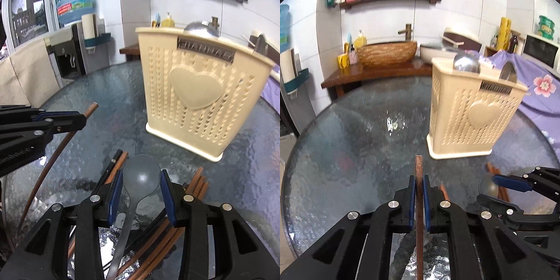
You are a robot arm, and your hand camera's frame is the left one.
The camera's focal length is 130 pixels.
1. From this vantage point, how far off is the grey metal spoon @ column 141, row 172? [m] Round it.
Maybe 0.13 metres.
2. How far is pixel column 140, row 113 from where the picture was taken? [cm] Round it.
26 centimetres.
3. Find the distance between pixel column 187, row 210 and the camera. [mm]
Roughly 69 millimetres from the viewpoint.
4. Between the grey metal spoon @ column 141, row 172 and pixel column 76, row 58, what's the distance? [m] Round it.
They're about 0.87 metres apart.
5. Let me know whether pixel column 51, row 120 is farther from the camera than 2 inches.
yep
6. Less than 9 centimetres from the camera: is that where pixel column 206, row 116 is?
nope
